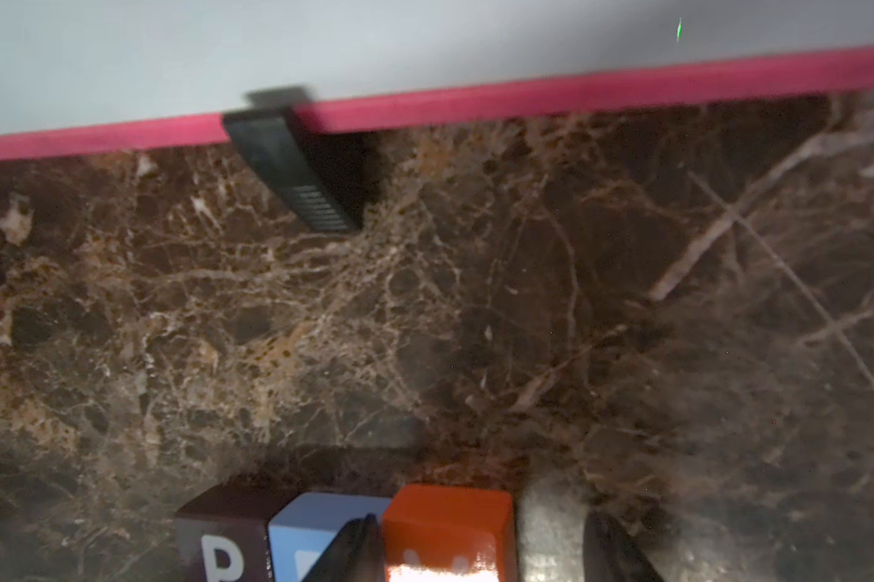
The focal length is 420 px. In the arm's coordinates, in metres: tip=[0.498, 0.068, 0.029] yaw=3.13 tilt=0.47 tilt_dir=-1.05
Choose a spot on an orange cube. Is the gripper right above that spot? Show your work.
Orange cube: pixel (450, 565)
Going straight down, the gripper lands at: (477, 541)
Error right in the image ≈ -0.005 m
Error up in the image ≈ -0.004 m
Image right, in the arm's axes = (cos(yaw), sin(yaw)) = (cos(3.13), sin(3.13)) = (-1.000, 0.012)
Image up, in the arm's axes = (-sin(yaw), cos(yaw)) = (-0.012, -1.000)
Move = error right * image right + error up * image up = -0.005 * (-1.000, 0.012) + (-0.004) * (-0.012, -1.000) = (0.005, 0.004) m
Goal = tip + move = (0.498, 0.068) + (0.005, 0.004) = (0.503, 0.072) m
Length of the move = sqrt(0.005^2 + 0.004^2) = 0.006 m
Lined up (within 0.02 m)? 0.006 < 0.02, so yes
